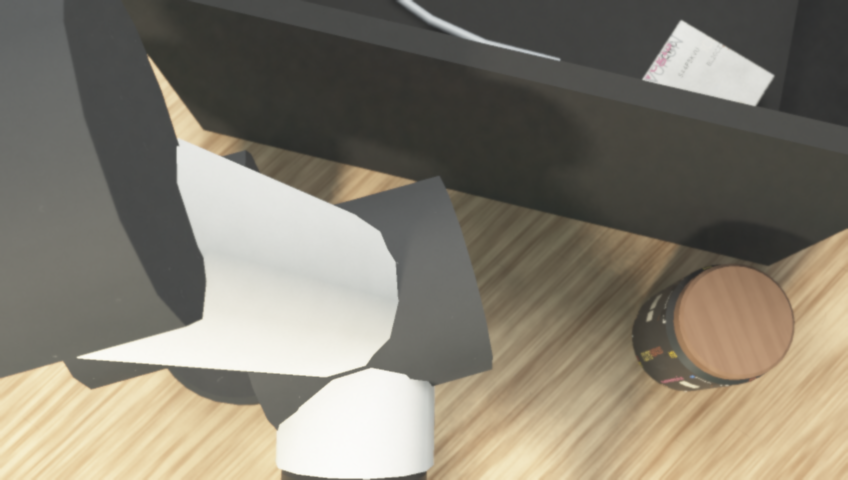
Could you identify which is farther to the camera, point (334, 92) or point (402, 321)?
point (334, 92)

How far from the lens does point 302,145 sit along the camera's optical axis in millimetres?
612

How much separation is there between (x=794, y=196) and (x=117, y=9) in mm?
368

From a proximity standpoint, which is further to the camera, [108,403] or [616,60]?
[616,60]

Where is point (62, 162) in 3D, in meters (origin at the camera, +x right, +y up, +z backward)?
(-0.066, 0.014, -0.167)

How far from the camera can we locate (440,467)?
1.937ft

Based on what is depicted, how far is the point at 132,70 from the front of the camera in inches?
8.62

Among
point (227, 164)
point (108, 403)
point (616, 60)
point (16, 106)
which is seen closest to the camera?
point (16, 106)

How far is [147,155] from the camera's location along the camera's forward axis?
0.688ft

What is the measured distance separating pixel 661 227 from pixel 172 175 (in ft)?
1.375

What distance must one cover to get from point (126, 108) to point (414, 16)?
0.472m

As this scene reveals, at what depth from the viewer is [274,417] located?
369mm

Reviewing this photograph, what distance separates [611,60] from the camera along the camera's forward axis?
64.4 cm

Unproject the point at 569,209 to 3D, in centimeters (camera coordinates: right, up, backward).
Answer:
(9.6, 2.0, -60.2)

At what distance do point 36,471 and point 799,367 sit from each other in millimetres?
504

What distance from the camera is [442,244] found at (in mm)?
360

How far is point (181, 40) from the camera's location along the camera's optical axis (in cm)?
47.3
